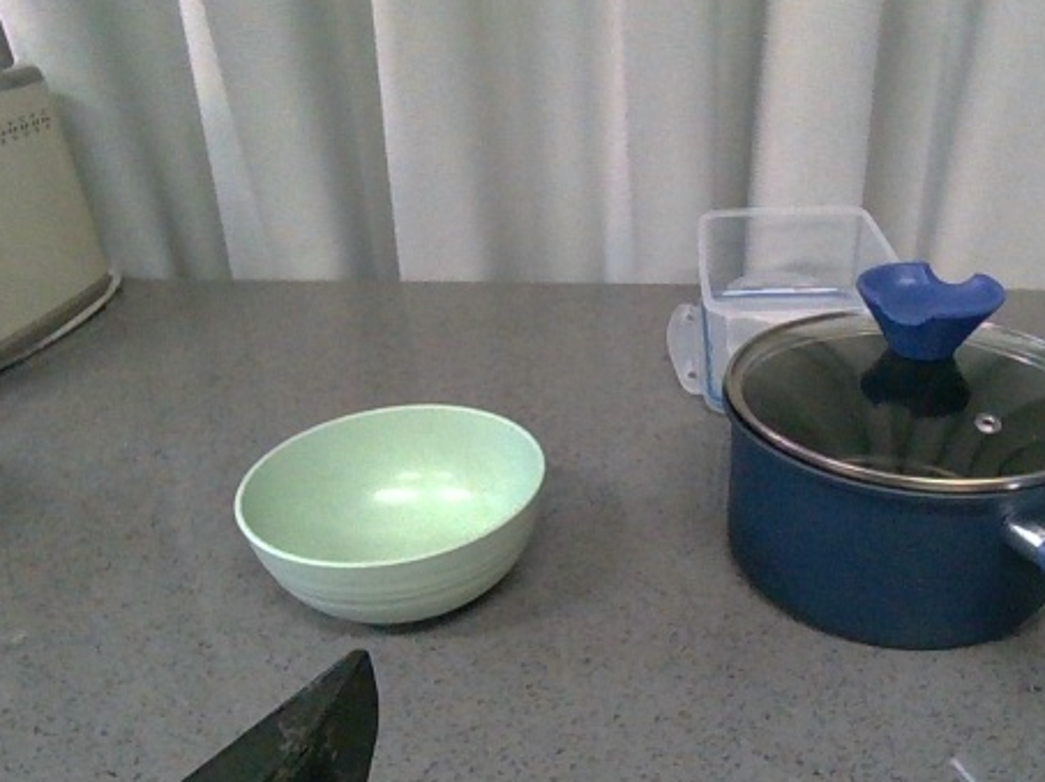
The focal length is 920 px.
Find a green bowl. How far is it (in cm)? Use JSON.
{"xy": [391, 513], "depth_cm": 46.3}
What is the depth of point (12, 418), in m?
0.582
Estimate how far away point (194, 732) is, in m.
0.355
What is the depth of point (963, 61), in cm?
70.3
